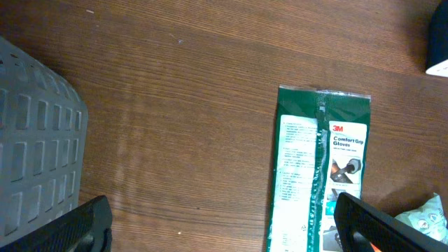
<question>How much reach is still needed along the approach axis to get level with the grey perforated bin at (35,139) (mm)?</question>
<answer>96 millimetres</answer>
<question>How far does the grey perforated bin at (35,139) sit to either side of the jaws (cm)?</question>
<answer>left: 16.0 centimetres</answer>
